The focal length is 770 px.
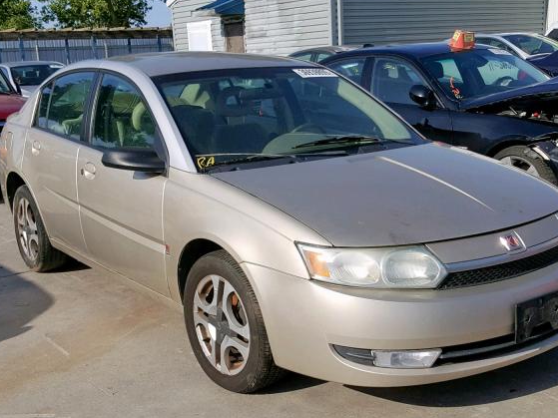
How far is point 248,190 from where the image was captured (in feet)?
12.0

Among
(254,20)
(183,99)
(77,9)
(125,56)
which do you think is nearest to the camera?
(183,99)

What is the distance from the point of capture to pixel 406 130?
15.6 ft

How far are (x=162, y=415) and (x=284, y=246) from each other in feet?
3.30

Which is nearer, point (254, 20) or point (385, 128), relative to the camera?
point (385, 128)

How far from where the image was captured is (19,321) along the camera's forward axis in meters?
4.95

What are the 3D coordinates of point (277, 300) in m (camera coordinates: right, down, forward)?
(-0.01, 0.39, 3.29)

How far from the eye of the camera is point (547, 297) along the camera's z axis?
3.32m

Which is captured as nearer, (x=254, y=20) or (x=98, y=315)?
(x=98, y=315)

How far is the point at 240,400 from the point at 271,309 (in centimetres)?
59

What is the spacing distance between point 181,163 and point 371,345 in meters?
1.46

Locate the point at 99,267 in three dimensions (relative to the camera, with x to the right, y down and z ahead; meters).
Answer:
(-1.14, 0.37, 4.92)

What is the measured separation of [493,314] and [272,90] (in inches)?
83.6

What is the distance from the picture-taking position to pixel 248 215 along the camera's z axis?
349 centimetres

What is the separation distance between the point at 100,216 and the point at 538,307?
2581 mm

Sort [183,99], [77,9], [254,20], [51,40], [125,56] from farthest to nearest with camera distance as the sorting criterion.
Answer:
1. [77,9]
2. [51,40]
3. [254,20]
4. [125,56]
5. [183,99]

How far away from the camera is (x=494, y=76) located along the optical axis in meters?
7.29

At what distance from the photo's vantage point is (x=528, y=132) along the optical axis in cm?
623

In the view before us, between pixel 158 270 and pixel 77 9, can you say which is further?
pixel 77 9

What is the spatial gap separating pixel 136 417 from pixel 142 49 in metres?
29.4

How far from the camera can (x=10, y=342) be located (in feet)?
15.1

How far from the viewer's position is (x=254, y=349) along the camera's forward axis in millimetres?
3463

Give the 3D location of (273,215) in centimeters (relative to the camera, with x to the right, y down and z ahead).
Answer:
(-3, 3, 340)
